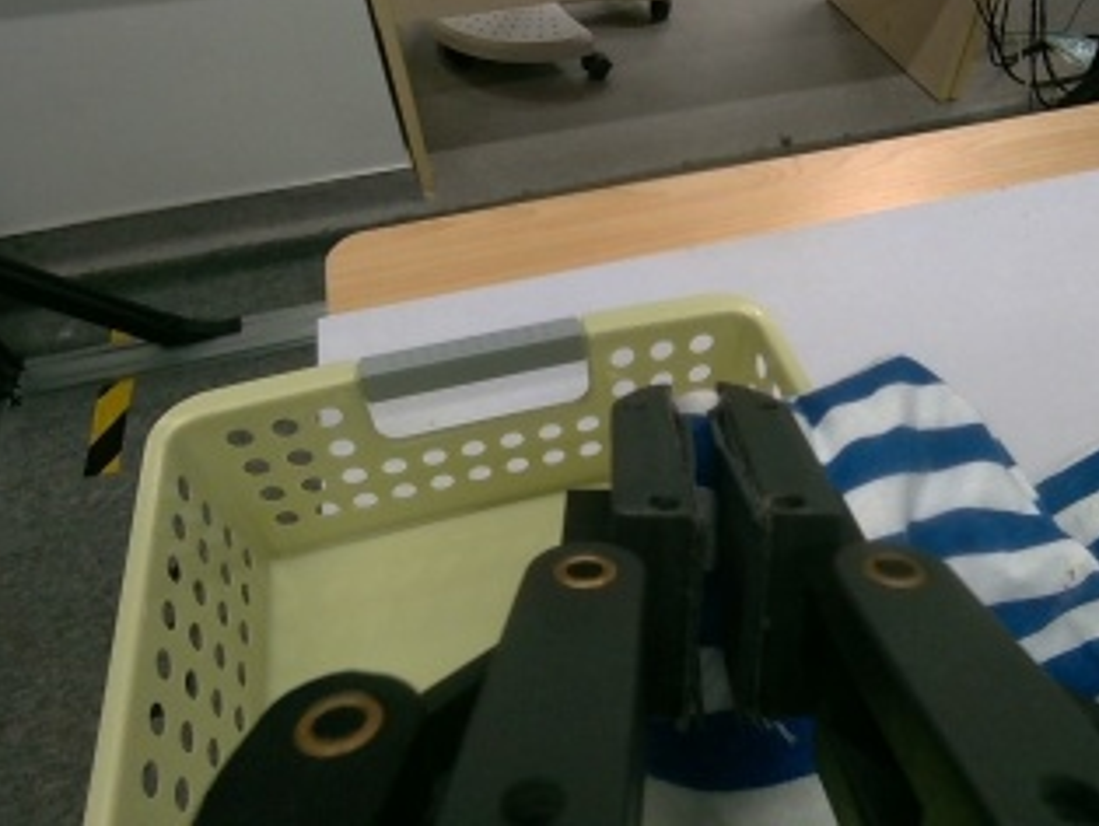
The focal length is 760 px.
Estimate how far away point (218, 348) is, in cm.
123.6
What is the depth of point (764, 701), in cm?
8.2
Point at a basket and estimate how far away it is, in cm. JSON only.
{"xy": [341, 537], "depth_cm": 30.6}
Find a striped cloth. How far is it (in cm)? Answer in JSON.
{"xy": [1062, 554], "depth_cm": 13.6}
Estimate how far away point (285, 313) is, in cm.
127.8
